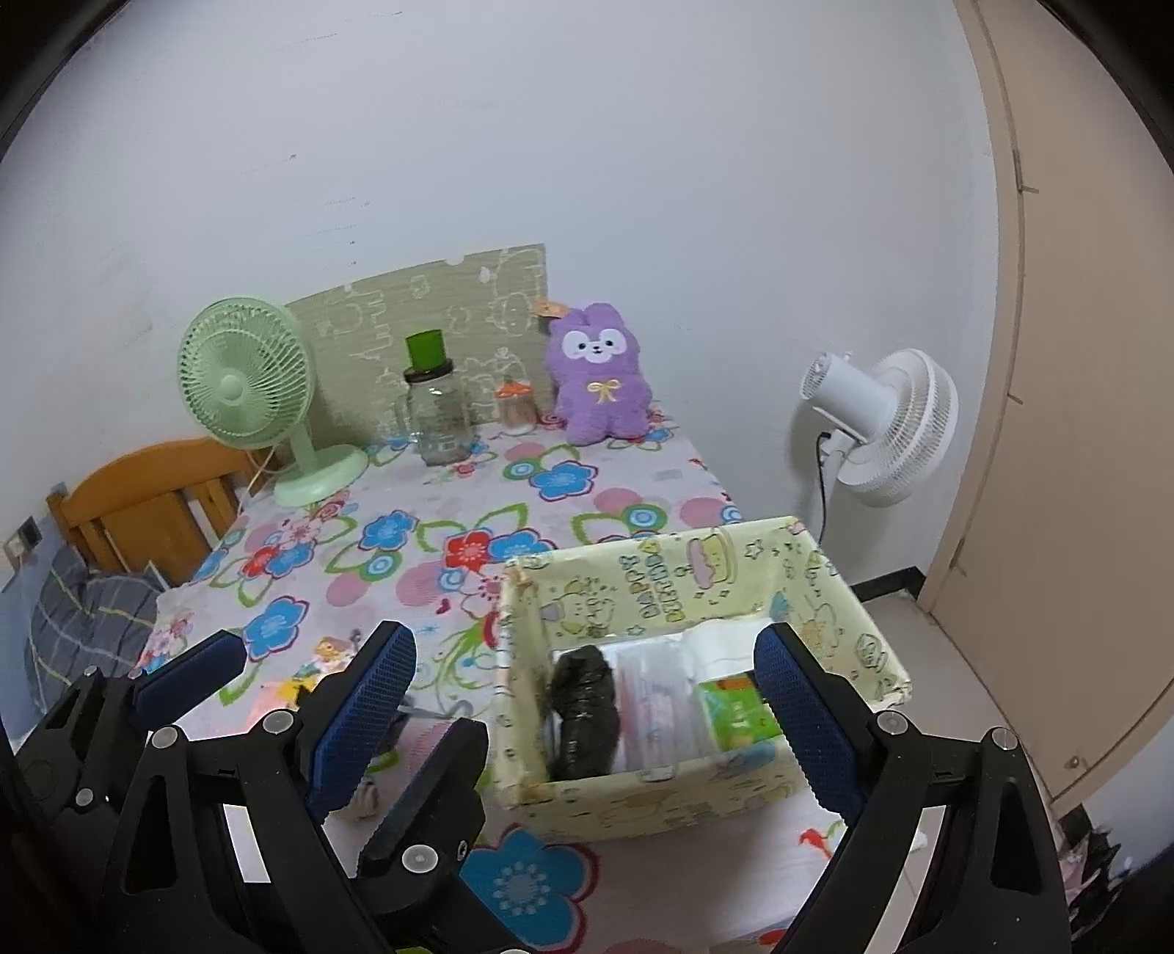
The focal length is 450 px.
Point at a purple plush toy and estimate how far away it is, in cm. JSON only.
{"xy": [593, 356], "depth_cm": 61.1}
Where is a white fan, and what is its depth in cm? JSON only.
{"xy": [894, 415], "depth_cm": 59.6}
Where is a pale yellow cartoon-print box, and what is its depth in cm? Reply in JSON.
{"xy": [670, 581], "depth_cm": 29.1}
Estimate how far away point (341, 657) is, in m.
0.309
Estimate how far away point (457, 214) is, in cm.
56.7
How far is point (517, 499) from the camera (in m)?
0.528
